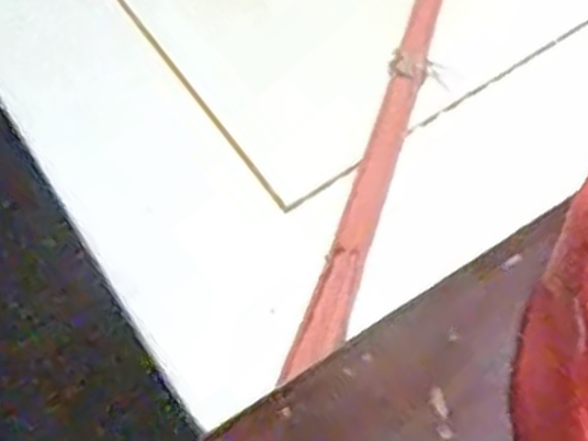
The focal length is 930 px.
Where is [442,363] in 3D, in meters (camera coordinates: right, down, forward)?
(0.052, 0.050, 0.328)

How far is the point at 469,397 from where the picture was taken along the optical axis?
32.0 centimetres

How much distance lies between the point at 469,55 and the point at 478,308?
198 millimetres

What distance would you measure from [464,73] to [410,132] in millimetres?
47

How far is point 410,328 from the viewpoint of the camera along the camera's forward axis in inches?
13.34

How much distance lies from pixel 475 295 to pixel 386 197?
119 millimetres

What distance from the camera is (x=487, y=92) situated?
481 millimetres

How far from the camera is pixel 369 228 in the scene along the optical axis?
1.445ft

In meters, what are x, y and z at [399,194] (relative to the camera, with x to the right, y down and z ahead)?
(0.052, -0.013, 0.454)

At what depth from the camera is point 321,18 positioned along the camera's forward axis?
21.47 inches

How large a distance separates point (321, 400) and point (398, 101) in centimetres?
19.8

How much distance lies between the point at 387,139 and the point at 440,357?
0.533 feet

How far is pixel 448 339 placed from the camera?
1.091 ft

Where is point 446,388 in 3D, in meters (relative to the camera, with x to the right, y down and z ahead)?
(0.053, 0.058, 0.323)

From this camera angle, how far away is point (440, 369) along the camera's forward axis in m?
0.327

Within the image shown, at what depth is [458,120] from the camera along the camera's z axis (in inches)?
18.71

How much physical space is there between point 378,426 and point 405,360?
0.025 meters

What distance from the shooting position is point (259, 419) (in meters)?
0.331
